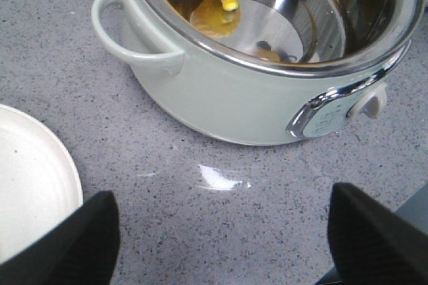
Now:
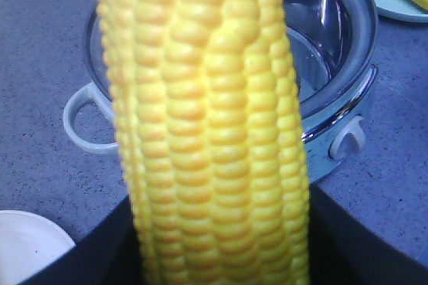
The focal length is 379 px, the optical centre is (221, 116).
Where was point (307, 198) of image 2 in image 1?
moved
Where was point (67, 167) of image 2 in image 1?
[54, 68]
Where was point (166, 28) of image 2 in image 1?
out of view
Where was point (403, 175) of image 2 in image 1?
[386, 144]
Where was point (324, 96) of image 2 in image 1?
[370, 58]
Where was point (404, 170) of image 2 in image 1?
[388, 140]
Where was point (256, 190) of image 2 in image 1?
moved
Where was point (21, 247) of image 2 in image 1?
[0, 143]
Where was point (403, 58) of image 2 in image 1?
hidden
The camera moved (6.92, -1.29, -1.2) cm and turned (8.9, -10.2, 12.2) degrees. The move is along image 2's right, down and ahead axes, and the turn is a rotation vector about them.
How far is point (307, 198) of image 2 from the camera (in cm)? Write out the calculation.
In image 1: it moved, so can't triangulate
Depth ≈ 9.6 cm
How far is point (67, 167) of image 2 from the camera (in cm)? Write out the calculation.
In image 1: (54, 68)
Lens distortion: small
Without the rotation = (54, 68) rotated by (-8.9, 10.2, -12.2) degrees = (129, 155)
Parallax in x = 129 - 67 = 62 px
Pixels from centre = 129 - 221 = -92 px
Depth = (focal length × move right - pixels from centre × move ahead) / parallax = (379 × 6.92 - (-92) × (-1.2)) / 62 = (2622.68 - 110.4) / 62 = 2512.28 / 62 = 40.5 cm
